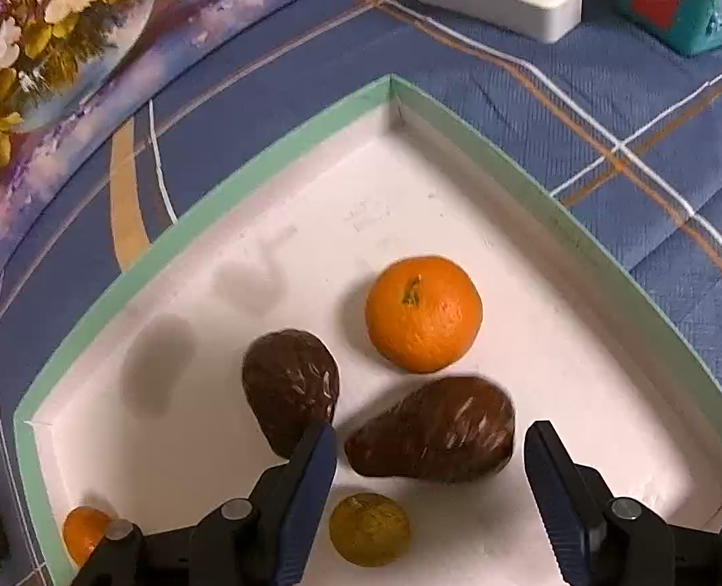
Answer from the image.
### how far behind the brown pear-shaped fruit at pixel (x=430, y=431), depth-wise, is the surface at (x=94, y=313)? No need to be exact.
7 cm

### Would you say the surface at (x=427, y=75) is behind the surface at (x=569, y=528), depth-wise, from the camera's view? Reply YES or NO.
YES

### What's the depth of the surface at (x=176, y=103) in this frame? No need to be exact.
29 cm

